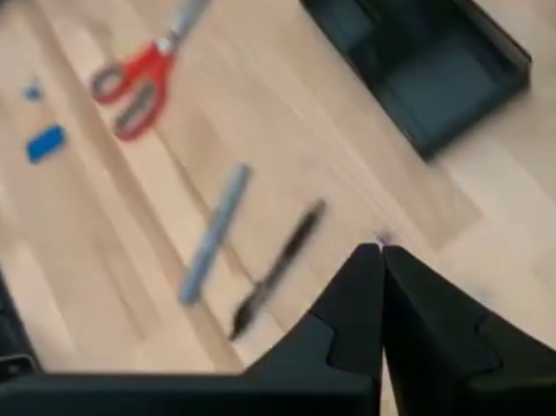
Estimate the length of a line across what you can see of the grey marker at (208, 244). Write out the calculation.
True size ≈ 13.4 cm
Edge pixels: (184, 302), (244, 164)
Size in pixels = √((244 - 184)² + (302 - 164)²) = 150 px
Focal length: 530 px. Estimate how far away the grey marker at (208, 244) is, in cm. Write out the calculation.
Depth = focal length · true size / size in pixels = 530 · 13.4 / 150 = 47.3 cm
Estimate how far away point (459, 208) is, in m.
0.41
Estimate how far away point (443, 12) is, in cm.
44.3
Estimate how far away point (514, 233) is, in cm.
39.7
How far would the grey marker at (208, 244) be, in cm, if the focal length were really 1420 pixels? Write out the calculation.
Depth = focal length · true size / size in pixels = 1420 · 13.4 / 150 = 126.9 cm
